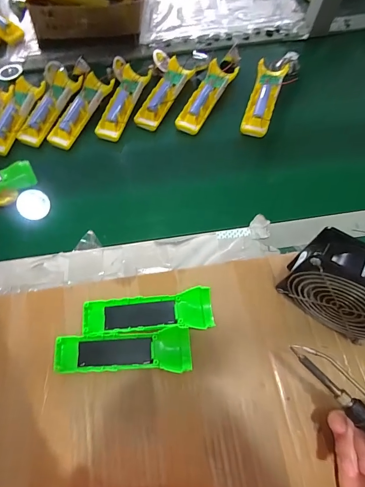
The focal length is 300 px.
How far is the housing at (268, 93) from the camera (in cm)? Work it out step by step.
Edge pixels: (286, 63), (261, 137)
Actual size ≈ 13.9 cm
Apparent size = √((286 − 261)² + (137 − 63)²) = 78 px
Depth = focal length × actual size / apparent size = 300 × 13.9 / 78 = 53.5 cm
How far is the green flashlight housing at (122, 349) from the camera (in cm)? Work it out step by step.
Edge pixels: (54, 350), (191, 348)
Actual size ≈ 16.7 cm
Apparent size = √((191 − 54)² + (350 − 348)²) = 137 px
Depth = focal length × actual size / apparent size = 300 × 16.7 / 137 = 36.6 cm
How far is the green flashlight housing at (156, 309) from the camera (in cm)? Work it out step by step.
Edge pixels: (82, 314), (212, 307)
Actual size ≈ 16.4 cm
Apparent size = √((212 − 82)² + (314 − 307)²) = 130 px
Depth = focal length × actual size / apparent size = 300 × 16.4 / 130 = 37.8 cm
